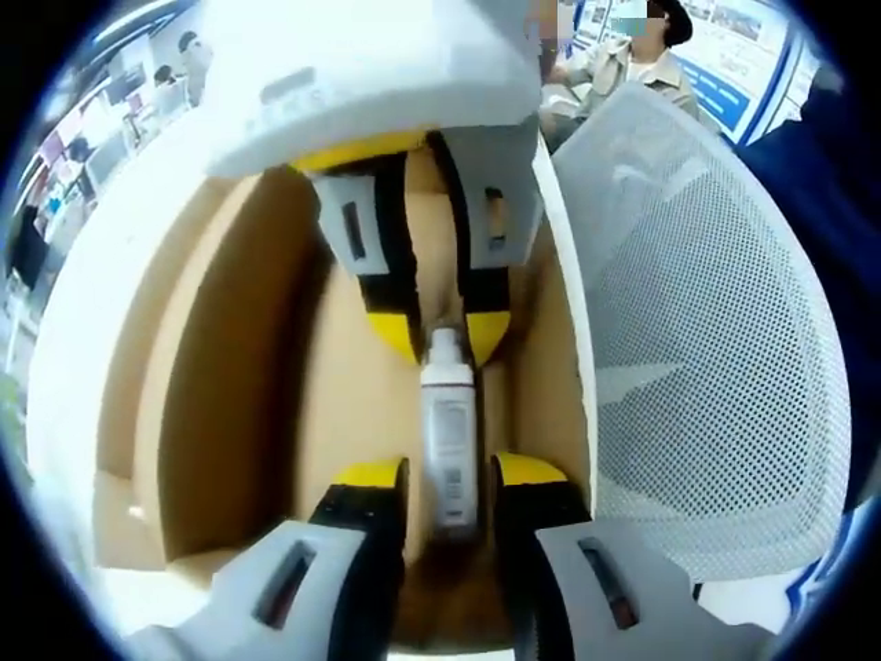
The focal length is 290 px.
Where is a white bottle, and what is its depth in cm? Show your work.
Position in the image: (448, 378)
Edge pixels: (423, 434), (476, 433)
Size in pixels = √((476 - 423)² + (434 - 433)²) = 53 px
Physical size ≈ 2.5 cm
Depth = focal length · physical size / size in pixels = 290 · 2.5 / 53 = 13.7 cm
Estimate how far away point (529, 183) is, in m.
0.092
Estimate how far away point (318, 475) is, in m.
0.141
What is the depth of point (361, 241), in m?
0.118
